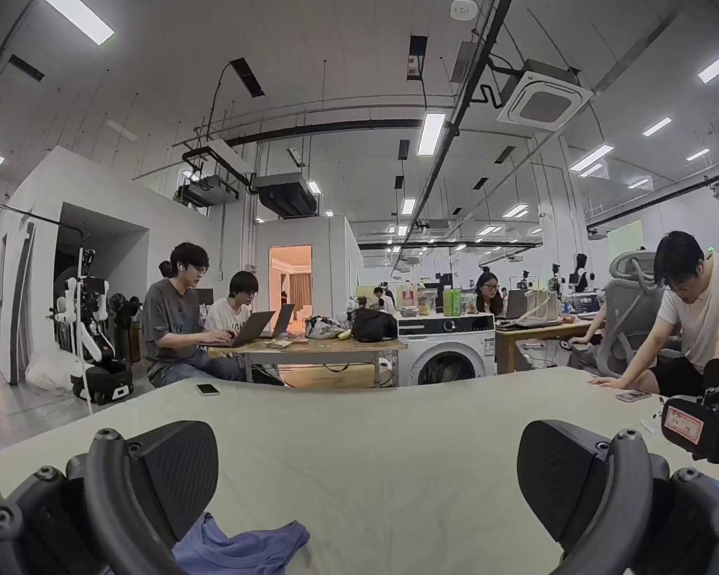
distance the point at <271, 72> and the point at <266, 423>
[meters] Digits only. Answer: 5.581
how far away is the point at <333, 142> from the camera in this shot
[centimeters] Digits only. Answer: 633.5
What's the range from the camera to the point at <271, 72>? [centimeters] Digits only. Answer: 381.7
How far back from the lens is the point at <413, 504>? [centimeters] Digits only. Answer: 38.4
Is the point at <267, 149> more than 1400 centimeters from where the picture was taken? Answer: No.
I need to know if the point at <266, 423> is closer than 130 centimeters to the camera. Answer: Yes.
